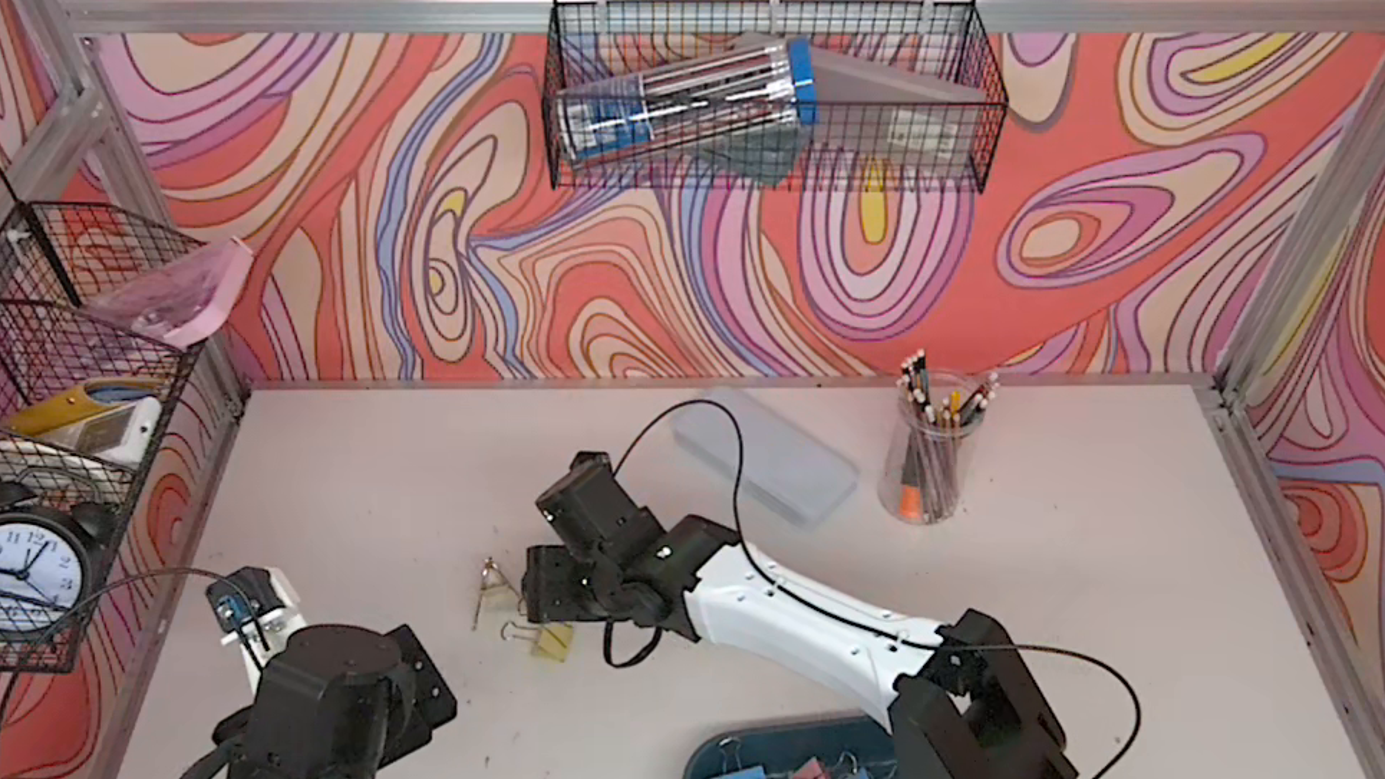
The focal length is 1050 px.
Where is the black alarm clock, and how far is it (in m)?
(19, 568), 0.688 m
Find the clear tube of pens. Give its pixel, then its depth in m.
(774, 81), 0.798 m
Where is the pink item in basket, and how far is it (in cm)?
(181, 296), 78.9 cm
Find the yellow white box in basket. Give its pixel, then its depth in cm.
(114, 416), 75.9 cm
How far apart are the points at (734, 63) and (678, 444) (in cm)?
45.4
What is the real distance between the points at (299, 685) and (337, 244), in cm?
73.7
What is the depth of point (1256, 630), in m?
1.034
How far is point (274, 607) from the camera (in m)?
0.607
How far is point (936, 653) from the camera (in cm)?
62.8
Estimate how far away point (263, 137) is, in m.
1.022
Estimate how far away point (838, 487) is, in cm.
110.6
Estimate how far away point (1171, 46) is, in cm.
97.1
